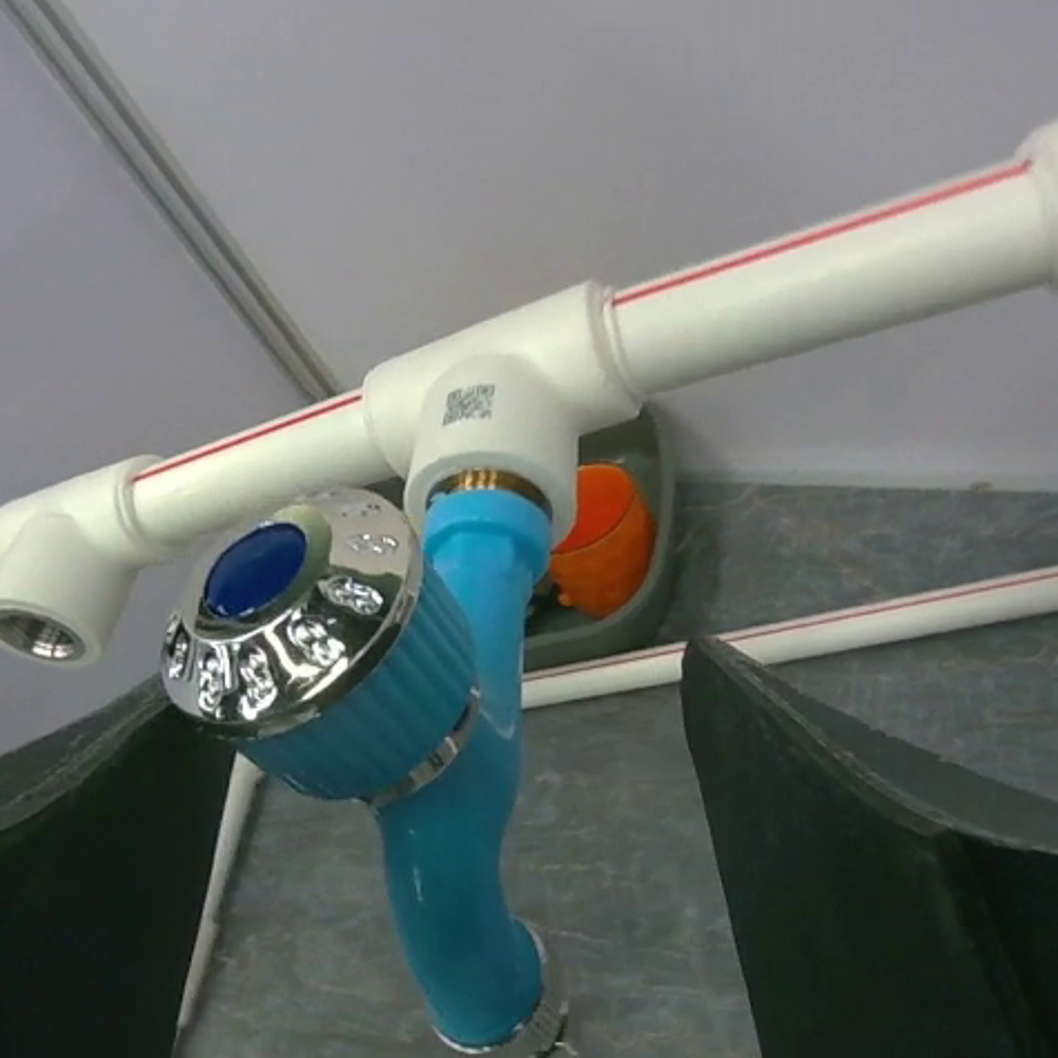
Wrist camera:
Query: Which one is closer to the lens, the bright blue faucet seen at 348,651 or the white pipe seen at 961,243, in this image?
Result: The bright blue faucet.
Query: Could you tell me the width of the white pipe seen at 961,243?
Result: 2.3cm.
